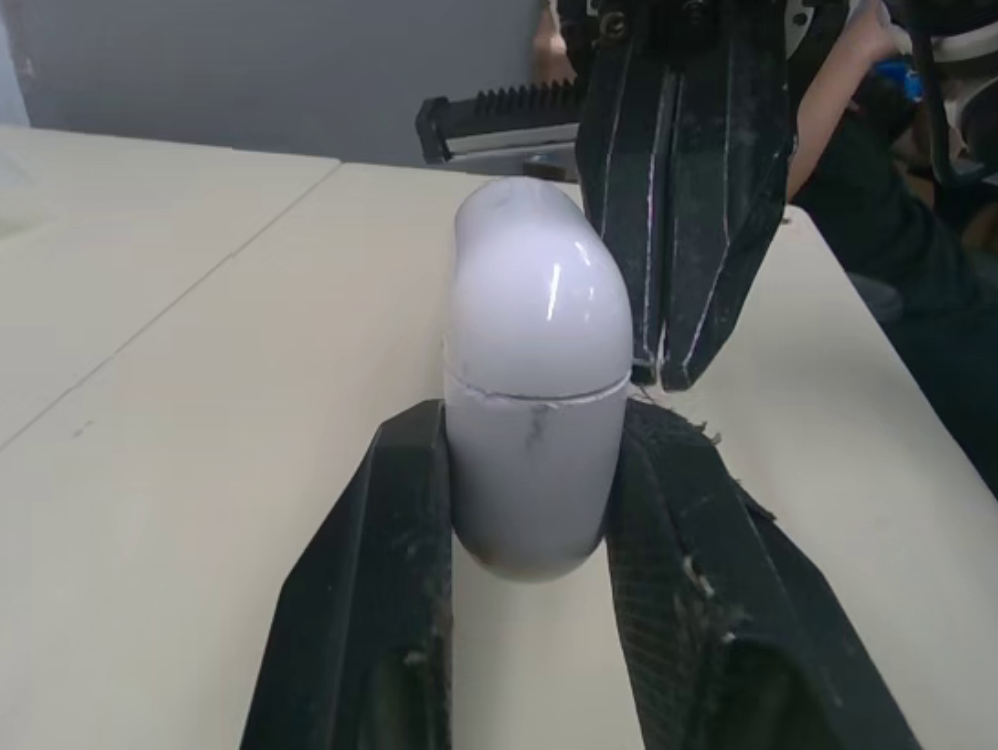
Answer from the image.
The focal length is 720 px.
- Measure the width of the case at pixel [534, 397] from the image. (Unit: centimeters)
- 2.0 centimeters
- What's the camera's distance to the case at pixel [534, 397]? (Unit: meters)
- 0.072 meters
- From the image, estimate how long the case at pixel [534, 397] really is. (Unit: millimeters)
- 47 millimeters
